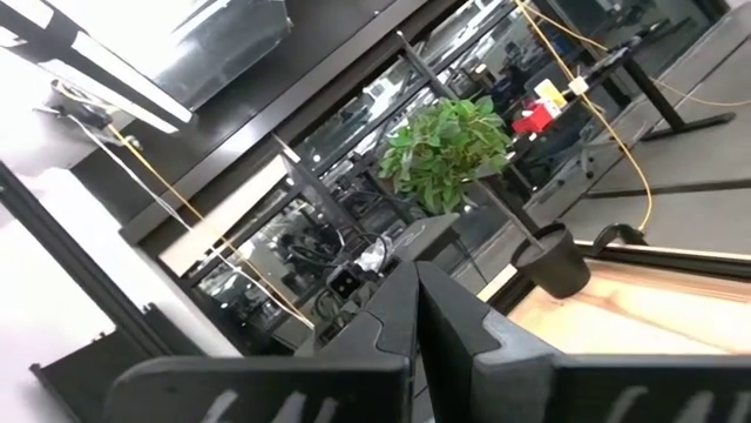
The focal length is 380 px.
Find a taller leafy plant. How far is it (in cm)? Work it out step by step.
Location: (452, 140)
Endpoints: (400, 190), (493, 111)
Size in pixels = sqrt((493 - 400)**2 + (190 - 111)**2) = 122 px
Physical size ~ 21.2 cm
Distance from the camera = focal length * physical size / size in pixels = 380 * 21.2 / 122 = 66.0 cm
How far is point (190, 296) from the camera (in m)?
3.675
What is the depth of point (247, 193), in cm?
371.3
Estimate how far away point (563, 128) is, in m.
3.689
